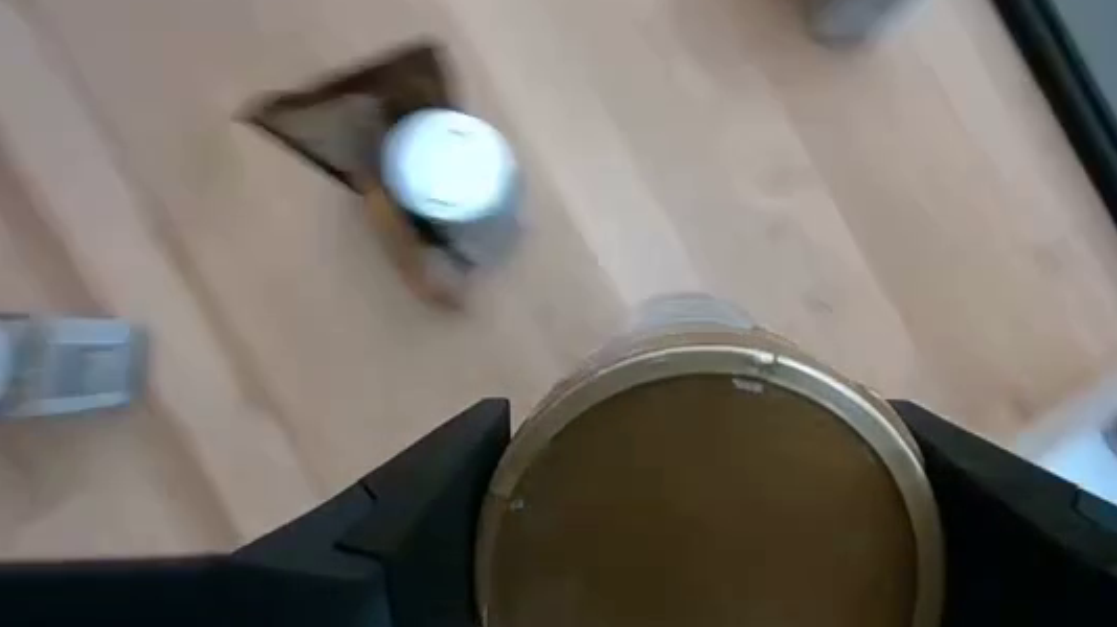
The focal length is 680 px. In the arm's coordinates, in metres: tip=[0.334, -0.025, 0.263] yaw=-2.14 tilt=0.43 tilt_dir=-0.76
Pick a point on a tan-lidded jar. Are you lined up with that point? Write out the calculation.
Tan-lidded jar: pixel (708, 496)
Where the gripper would land: (700, 426)
Offset right in the image ≈ -0.005 m
Offset up in the image ≈ -0.005 m
Image right, in the arm's axes = (cos(yaw), sin(yaw)) = (cos(-2.14), sin(-2.14)) = (-0.539, -0.842)
Image up, in the arm's axes = (-sin(yaw), cos(yaw)) = (0.842, -0.539)
Move = offset right × image right + offset up × image up = -0.005 × (-0.539, -0.842) + (-0.005) × (0.842, -0.539) = (-0.002, 0.007) m
Target = tip + move = (0.334, -0.025) + (-0.002, 0.007) = (0.332, -0.018) m
Length of the move = √((-0.002)² + 0.007²) = 0.007 m
Lined up (within 0.02 m)? 0.007 < 0.02, so yes
